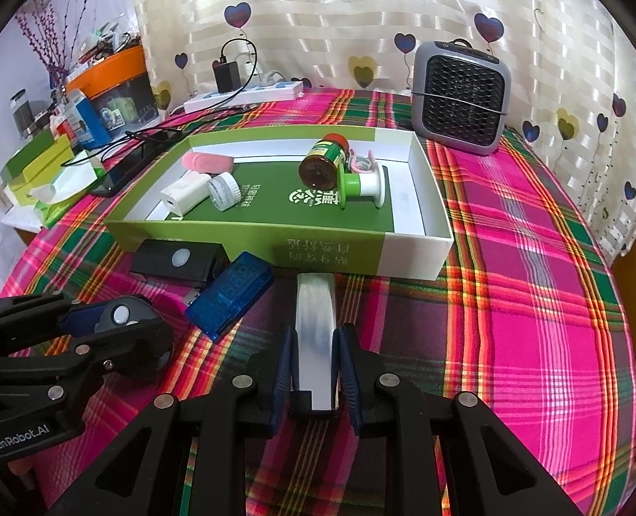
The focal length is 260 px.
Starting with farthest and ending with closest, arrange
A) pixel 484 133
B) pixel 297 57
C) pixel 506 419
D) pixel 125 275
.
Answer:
pixel 297 57, pixel 484 133, pixel 125 275, pixel 506 419

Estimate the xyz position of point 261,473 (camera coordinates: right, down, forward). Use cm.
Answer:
(-2.4, 9.4, 8.3)

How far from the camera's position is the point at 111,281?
0.513 ft

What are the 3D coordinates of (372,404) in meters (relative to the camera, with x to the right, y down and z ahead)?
(0.017, 0.045, 0.069)

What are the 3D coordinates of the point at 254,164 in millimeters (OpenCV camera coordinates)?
(-63, -94, 243)

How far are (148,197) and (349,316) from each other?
0.666 ft

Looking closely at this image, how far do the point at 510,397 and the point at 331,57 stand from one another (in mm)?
586

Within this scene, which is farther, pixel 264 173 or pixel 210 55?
pixel 210 55

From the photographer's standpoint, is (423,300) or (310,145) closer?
(423,300)

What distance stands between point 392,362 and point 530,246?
0.155 m

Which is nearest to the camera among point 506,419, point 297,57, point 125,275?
point 506,419

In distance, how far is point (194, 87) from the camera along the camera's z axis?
505 millimetres

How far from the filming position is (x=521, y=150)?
11.72 inches

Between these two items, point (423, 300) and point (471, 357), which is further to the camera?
point (423, 300)

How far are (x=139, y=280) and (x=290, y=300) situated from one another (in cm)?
11.5

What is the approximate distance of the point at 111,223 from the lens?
148 millimetres

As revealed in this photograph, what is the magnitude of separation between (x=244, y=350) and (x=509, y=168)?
34.6 centimetres

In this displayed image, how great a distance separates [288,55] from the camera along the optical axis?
1.386 ft

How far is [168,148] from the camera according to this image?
312 mm

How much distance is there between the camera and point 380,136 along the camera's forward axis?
0.219 metres

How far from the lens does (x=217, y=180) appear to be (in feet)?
0.592

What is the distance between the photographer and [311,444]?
93 millimetres

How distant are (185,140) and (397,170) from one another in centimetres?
22.4
